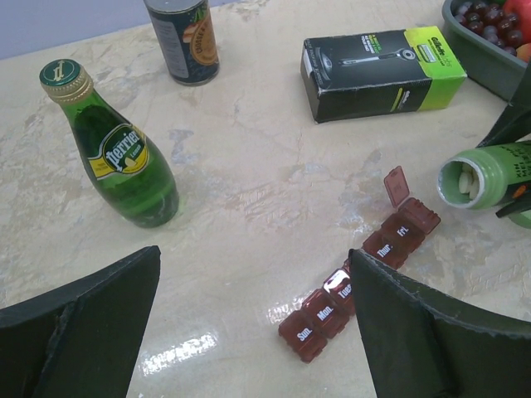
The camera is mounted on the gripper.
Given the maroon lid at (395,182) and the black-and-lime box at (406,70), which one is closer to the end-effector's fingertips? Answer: The maroon lid
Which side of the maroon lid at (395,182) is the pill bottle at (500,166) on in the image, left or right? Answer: Right
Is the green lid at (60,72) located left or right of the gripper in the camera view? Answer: Left
